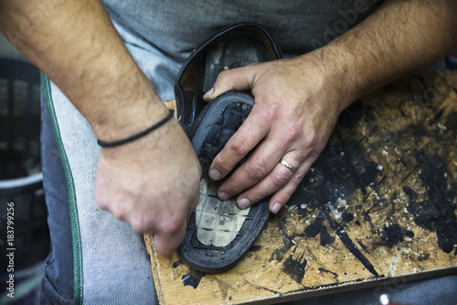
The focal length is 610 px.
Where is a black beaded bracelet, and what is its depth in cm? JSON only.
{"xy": [137, 135], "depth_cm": 53.0}
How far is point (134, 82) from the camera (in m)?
0.539
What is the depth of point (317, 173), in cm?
68.7
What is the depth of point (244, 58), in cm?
71.2
